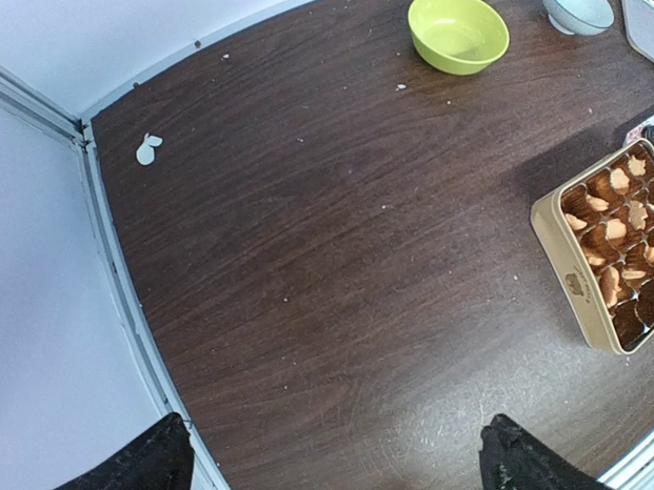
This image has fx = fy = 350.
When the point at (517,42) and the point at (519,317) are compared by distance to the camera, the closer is the point at (519,317).
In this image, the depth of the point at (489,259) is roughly 0.327 m.
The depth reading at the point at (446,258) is 0.331 m.
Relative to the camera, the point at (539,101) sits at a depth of 0.349 m.
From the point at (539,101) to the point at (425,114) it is 0.151 m.
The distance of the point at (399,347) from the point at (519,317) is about 0.128 m.
